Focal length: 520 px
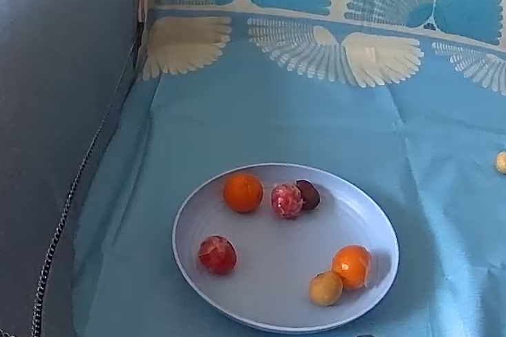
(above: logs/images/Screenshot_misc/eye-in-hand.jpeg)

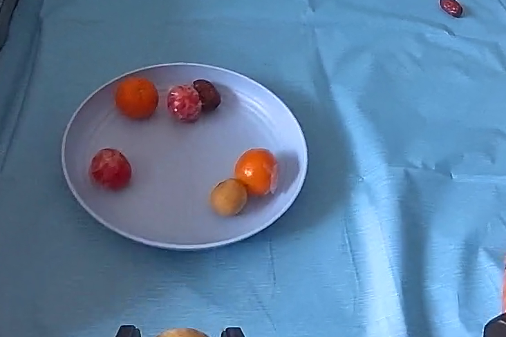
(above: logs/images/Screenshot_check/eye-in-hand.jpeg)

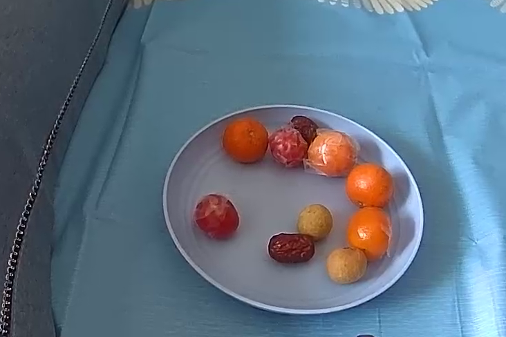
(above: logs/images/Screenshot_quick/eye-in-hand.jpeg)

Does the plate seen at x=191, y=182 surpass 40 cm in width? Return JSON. {"value": false}
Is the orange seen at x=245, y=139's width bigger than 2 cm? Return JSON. {"value": true}
